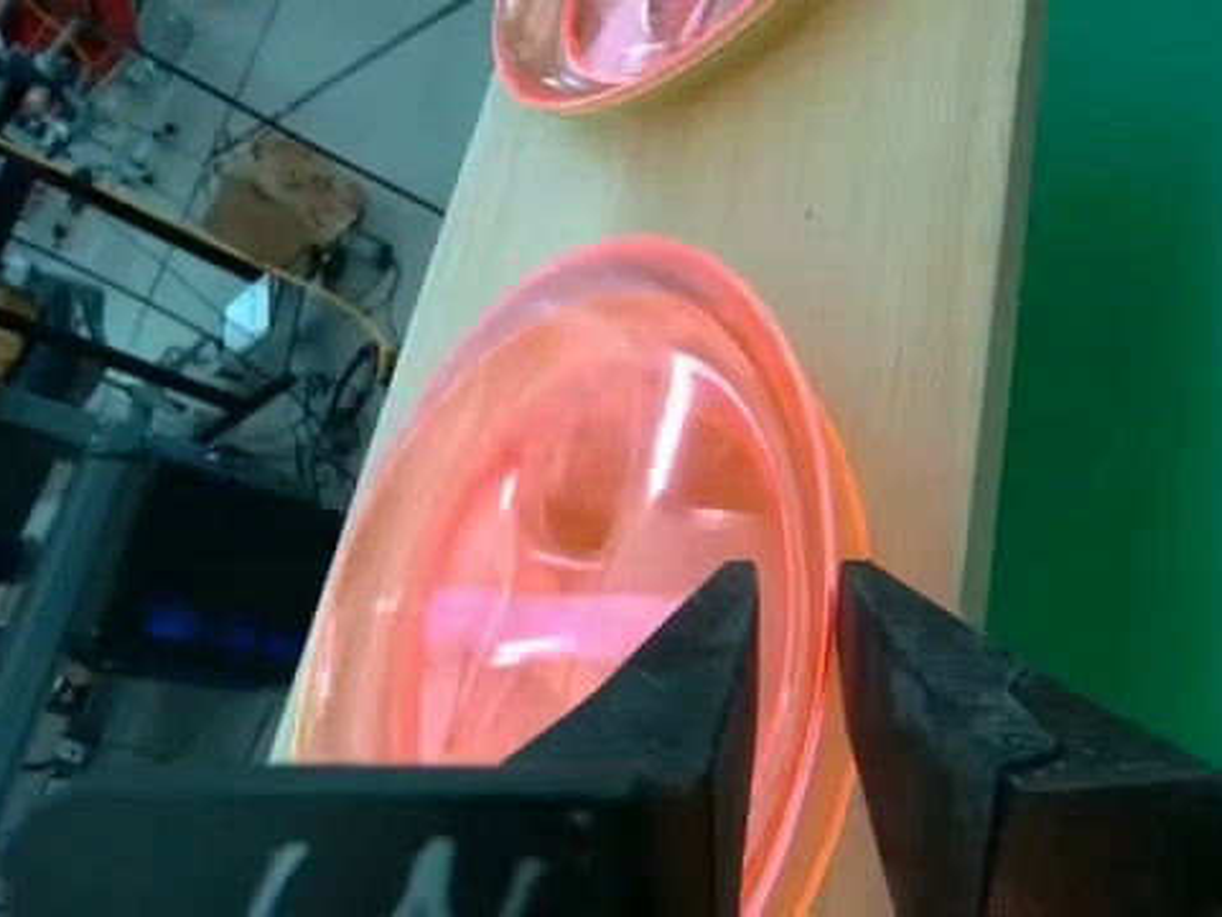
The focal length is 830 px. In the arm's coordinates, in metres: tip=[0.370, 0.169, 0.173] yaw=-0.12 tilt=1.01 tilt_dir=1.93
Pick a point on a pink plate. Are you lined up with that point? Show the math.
Pink plate: pixel (586, 551)
Where the gripper would land if lowered vertically: (1131, 771)
Error right in the image: about -0.066 m
Error up in the image: about 0.032 m
Image right, in the arm's axes = (cos(yaw), sin(yaw)) = (cos(-0.12), sin(-0.12)) = (0.993, -0.120)
Image up, in the arm's axes = (-sin(yaw), cos(yaw)) = (0.120, 0.993)
Move = error right * image right + error up * image up = -0.066 * (0.993, -0.120) + 0.032 * (0.120, 0.993) = (-0.062, 0.040) m
Target = tip + move = (0.370, 0.169) + (-0.062, 0.040) = (0.308, 0.209) m
Length of the move = sqrt((-0.062)^2 + 0.040^2) = 0.074 m
Lined up (within 0.02 m)? 0.074 >= 0.02, so no
